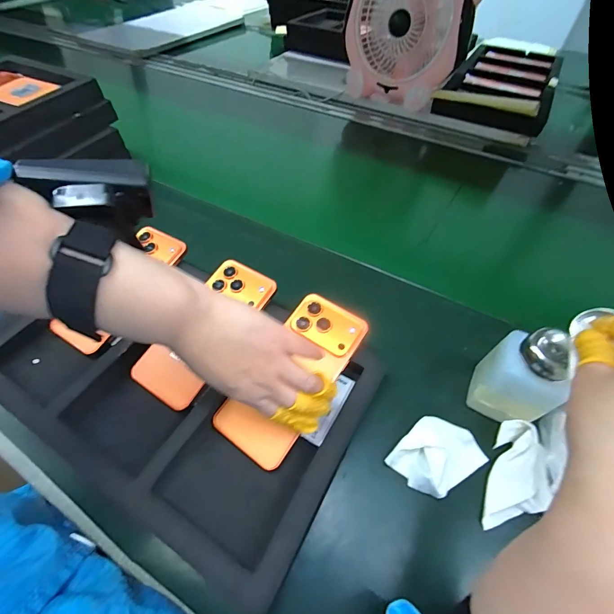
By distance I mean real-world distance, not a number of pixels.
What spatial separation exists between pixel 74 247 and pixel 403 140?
2.521 feet

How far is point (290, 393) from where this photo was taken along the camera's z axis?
24.5cm

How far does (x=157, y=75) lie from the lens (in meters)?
0.924

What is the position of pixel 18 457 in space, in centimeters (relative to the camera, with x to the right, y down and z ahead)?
(-27.0, 14.1, 30.5)

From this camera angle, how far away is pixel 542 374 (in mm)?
251

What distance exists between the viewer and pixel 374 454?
0.298m

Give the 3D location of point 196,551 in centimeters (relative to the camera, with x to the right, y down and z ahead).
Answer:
(-8.2, 18.1, 24.1)

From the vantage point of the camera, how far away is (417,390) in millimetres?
327

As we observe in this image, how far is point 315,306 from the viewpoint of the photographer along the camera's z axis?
0.341 meters

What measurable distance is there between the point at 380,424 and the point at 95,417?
266mm

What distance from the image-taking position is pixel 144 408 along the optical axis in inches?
12.23

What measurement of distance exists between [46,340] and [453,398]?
1.442 ft

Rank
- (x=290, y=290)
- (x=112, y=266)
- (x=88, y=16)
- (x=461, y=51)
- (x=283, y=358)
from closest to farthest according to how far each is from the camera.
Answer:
(x=112, y=266), (x=283, y=358), (x=290, y=290), (x=461, y=51), (x=88, y=16)

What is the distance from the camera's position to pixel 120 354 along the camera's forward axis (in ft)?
1.091

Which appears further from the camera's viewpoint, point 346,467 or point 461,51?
point 461,51

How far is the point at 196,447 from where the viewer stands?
293mm

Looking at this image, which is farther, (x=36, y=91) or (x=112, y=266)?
(x=36, y=91)

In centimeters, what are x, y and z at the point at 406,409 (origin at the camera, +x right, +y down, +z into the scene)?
(9.7, 9.9, 31.7)

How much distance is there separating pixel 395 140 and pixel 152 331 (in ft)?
2.492

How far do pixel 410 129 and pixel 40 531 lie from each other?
0.841 m

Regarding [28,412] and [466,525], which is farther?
[28,412]

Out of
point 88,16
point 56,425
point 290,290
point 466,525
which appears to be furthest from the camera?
point 88,16

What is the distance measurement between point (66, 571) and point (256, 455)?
0.451ft
